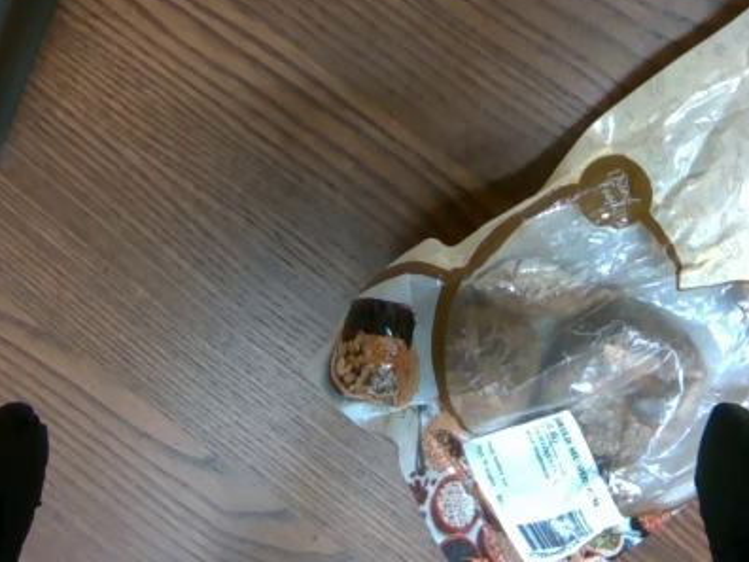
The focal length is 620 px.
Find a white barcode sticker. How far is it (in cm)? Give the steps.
Pixel: (541, 485)
Edges: (494, 511), (592, 463)
Size in the image = √((592 − 494)² + (511 − 463)²) = 109 px
Real size ≈ 3.8 cm
Distance = focal length × real size ÷ size in the image = 620 × 3.8 ÷ 109 = 21.6 cm
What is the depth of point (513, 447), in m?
0.209
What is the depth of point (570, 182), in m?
0.199
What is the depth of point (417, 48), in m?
0.214
